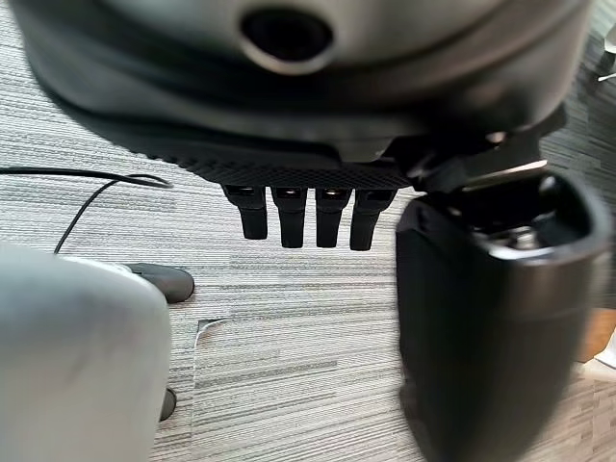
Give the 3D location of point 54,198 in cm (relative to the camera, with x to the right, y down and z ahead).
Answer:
(-45.2, -7.4, 49.1)

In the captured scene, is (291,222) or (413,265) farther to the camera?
(291,222)

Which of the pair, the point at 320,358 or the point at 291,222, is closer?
the point at 291,222

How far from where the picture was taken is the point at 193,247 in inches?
22.40

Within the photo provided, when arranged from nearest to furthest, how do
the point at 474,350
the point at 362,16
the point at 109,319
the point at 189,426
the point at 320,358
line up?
the point at 362,16
the point at 474,350
the point at 109,319
the point at 189,426
the point at 320,358

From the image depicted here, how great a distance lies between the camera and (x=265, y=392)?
63.3cm

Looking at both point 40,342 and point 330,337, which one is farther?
point 330,337

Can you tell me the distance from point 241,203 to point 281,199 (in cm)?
2.3

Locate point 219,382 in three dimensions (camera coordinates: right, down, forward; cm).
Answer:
(-20.7, 28.4, 59.4)

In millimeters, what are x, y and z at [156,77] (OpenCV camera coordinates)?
(-25, -25, 45)

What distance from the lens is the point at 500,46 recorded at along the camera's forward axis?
3.8 centimetres

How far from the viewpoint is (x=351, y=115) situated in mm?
49

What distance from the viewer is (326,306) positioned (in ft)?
2.25

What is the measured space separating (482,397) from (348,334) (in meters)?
0.68

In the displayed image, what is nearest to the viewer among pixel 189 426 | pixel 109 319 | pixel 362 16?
pixel 362 16

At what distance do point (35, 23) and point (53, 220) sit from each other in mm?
613

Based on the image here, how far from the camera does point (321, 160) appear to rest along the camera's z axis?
0.07 meters

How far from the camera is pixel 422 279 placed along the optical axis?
0.222 feet

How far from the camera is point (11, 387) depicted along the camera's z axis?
14.1 cm

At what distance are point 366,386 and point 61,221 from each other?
727 mm

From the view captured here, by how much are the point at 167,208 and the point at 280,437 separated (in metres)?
0.55

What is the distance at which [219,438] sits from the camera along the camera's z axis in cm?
59.5

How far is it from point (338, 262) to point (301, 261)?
0.302 feet
